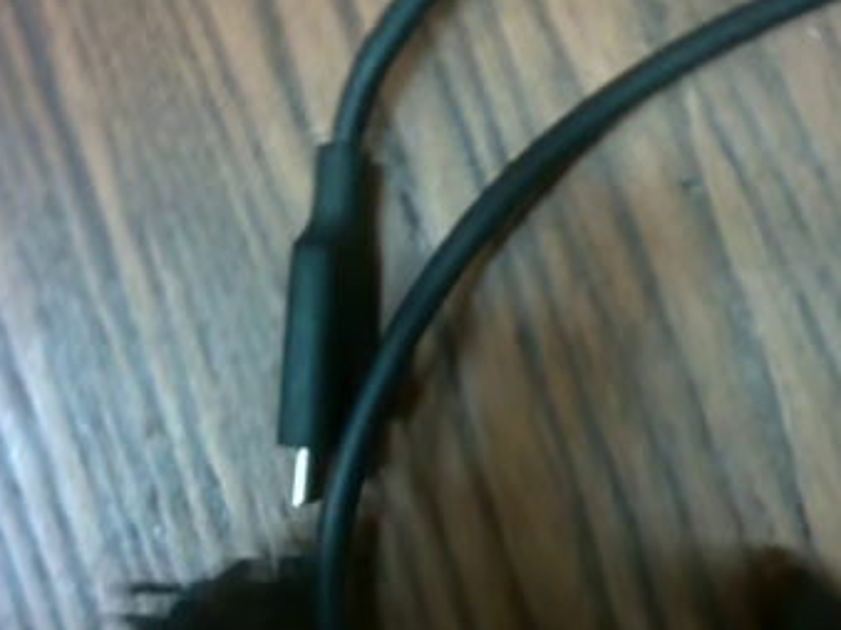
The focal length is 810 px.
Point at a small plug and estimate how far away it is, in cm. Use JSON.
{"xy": [331, 323], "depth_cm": 9.2}
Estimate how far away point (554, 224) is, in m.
0.099
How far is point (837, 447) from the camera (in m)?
0.099
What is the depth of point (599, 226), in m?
0.099
